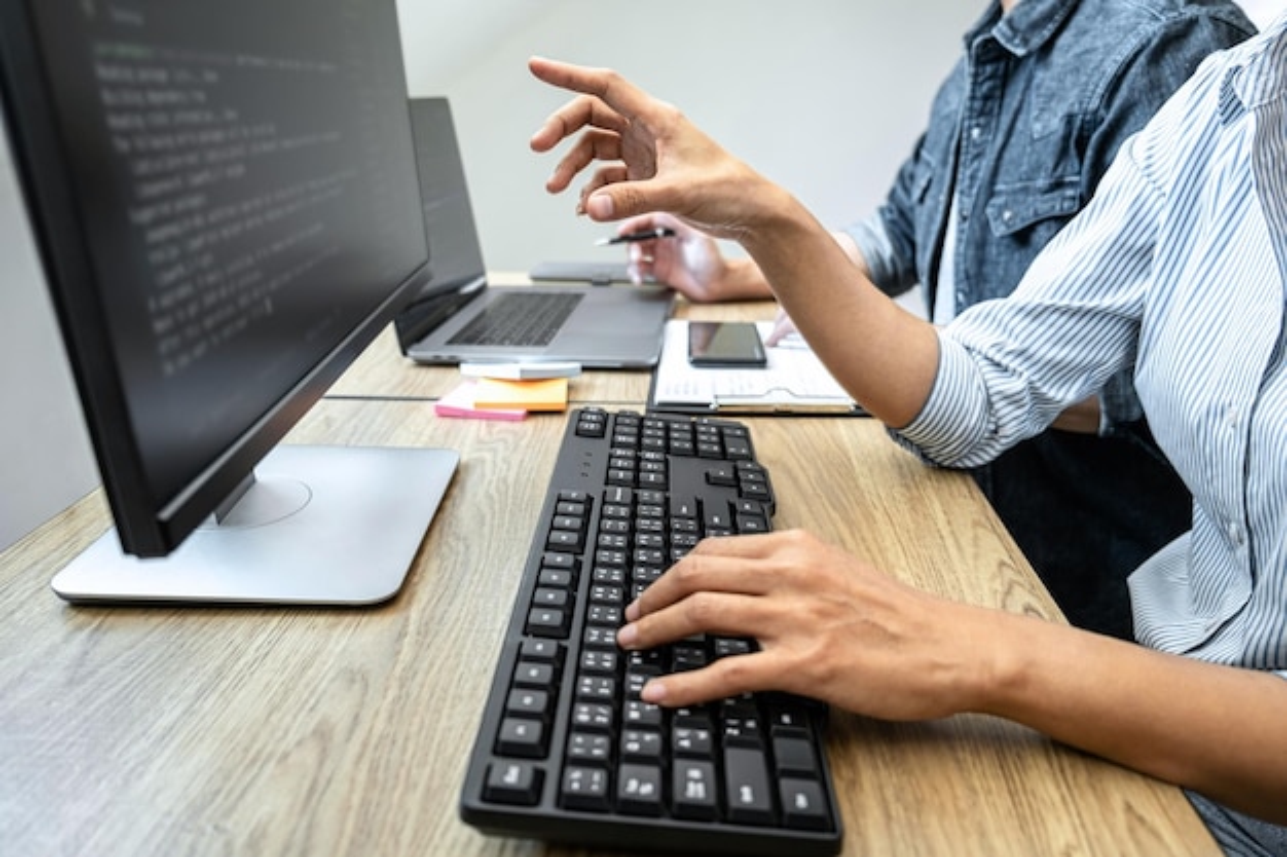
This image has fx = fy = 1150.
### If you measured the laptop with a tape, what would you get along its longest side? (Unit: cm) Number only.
33

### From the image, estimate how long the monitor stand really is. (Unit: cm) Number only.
24

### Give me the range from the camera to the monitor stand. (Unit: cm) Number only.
70

